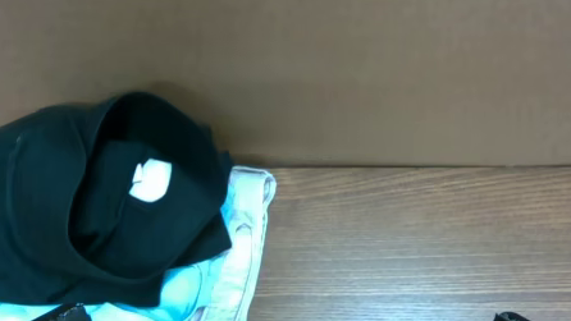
Prompt: Tell me the distance from the camera to the point at (199, 95).
Response: 40 cm

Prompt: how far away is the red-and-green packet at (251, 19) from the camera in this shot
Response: This photo doesn't show any red-and-green packet.

Prompt: Where in the image do you see a white tag, and how far from the camera (in centimetres)?
Response: (149, 179), 30 cm

Prompt: If I drew a straight line from the light blue garment at (158, 313) to the point at (563, 58), how long would it be?
Response: 38 cm

Prompt: At which pixel can you see the black shirt, and how far away, in centimetres?
Response: (33, 205), 27 cm

Prompt: Which is at a greater distance from the camera, the point at (465, 215) or the point at (265, 83)?
Response: The point at (465, 215)

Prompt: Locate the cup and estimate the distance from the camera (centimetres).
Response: I can't spot any cup.

